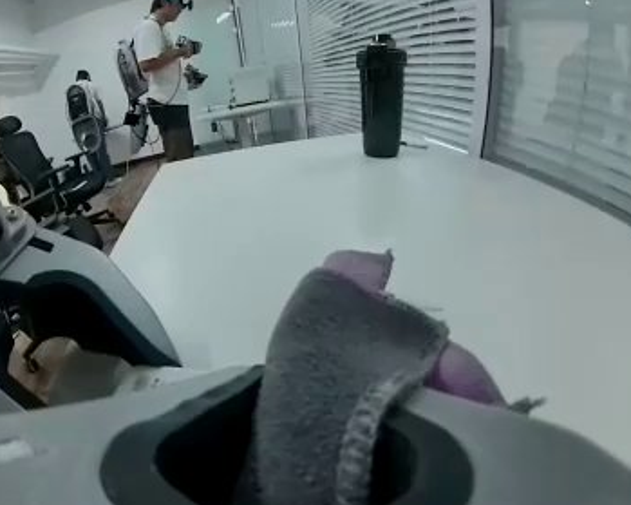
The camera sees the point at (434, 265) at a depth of 22.7 cm.
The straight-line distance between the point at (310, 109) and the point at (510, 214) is 131.1 cm.
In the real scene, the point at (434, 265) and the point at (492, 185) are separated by 22.2 cm, point to point.
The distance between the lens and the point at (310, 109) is 135.2 cm.
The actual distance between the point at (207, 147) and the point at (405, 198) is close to 345.2 cm.
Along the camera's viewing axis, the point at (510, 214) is 28.7 cm out.
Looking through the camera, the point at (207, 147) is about 317.3 cm away.
